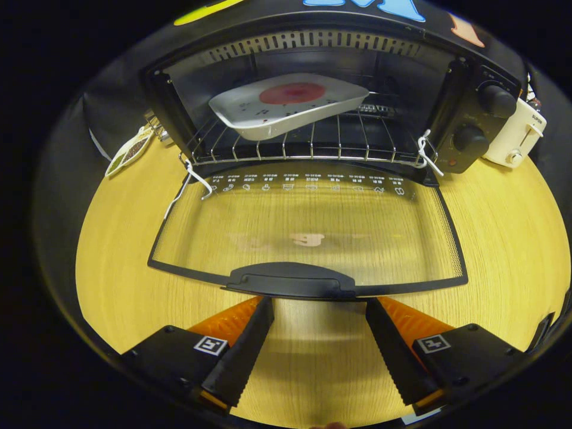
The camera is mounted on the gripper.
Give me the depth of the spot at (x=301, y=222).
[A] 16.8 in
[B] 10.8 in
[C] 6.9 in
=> [C] 6.9 in
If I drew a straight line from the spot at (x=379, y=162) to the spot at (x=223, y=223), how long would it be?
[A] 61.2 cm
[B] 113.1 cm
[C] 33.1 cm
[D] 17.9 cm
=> [D] 17.9 cm
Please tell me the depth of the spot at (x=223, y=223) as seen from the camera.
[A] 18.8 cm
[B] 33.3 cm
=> [A] 18.8 cm
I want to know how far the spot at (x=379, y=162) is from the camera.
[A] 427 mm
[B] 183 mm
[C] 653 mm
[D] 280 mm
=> [B] 183 mm
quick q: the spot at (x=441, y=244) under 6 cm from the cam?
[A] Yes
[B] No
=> [B] No
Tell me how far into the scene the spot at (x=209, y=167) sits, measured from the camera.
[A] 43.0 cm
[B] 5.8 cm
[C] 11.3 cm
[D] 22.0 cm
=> [D] 22.0 cm
